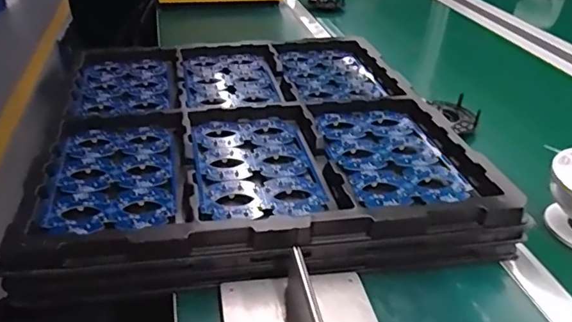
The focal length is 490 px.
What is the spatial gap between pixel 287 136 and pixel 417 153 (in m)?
0.164

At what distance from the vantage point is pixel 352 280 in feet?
1.660

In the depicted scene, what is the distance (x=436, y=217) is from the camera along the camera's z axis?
20.27 inches

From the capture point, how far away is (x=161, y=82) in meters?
0.749

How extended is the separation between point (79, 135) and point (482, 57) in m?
1.289

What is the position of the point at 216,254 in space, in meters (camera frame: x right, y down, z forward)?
(-0.069, 0.091, 0.473)

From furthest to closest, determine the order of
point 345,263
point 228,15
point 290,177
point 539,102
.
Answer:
point 539,102, point 228,15, point 290,177, point 345,263

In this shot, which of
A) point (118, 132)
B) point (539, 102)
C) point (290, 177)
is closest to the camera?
point (290, 177)

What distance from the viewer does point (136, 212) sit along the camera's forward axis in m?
0.500

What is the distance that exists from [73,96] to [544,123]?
4.378ft

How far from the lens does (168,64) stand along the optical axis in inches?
31.79

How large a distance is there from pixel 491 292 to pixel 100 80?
1.976 feet

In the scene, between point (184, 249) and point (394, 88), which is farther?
point (394, 88)

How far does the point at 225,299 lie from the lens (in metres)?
0.473

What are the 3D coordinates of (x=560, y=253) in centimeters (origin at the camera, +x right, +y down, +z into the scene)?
(33.2, 11.1, 64.6)

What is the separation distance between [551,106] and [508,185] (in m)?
1.073

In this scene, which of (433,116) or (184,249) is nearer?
(184,249)

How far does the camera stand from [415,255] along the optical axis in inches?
20.90

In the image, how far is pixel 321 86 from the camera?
77.6cm

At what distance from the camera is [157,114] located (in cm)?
64.5

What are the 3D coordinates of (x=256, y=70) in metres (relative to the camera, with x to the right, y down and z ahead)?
(-0.051, -0.151, 0.805)

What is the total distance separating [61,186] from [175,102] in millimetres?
230

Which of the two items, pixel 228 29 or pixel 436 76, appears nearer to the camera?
pixel 228 29
